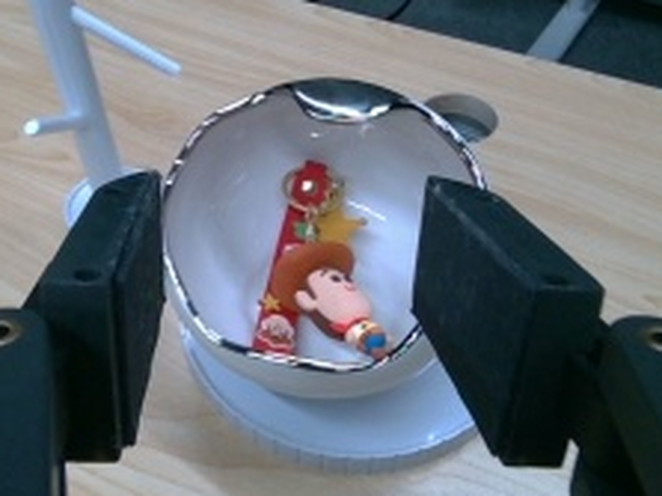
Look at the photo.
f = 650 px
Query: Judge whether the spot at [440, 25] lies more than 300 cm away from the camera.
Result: No
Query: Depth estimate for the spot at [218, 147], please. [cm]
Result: The camera sees the spot at [218, 147] at a depth of 28 cm.
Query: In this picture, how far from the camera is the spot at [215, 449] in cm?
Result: Judging by eye, the spot at [215, 449] is 29 cm from the camera.
